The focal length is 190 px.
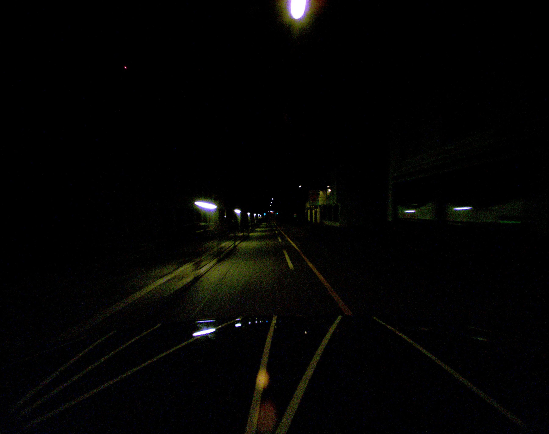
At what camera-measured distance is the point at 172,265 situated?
7.04 m

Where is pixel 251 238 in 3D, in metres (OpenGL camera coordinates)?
(-1.90, -1.52, -15.23)

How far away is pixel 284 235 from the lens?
1661 centimetres

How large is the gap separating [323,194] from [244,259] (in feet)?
73.5

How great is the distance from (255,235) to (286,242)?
621 cm

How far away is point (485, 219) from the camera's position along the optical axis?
7.50 metres

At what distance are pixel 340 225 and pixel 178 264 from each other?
19.5 m

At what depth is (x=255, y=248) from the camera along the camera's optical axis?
407 inches

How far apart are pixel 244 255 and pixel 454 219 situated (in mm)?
9713

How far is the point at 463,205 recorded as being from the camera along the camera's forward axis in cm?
849

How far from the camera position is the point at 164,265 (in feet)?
23.1

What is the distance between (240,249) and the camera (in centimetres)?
1011

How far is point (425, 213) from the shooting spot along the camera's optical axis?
1045 centimetres

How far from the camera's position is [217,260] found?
7624 mm

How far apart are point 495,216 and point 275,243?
9.53 metres

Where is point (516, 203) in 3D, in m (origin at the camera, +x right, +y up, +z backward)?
(8.18, 0.52, -6.56)

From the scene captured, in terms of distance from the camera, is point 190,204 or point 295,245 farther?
point 190,204

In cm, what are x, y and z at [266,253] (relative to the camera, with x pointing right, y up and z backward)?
(-42, -156, -872)

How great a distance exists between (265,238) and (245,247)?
171 inches

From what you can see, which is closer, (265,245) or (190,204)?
(265,245)
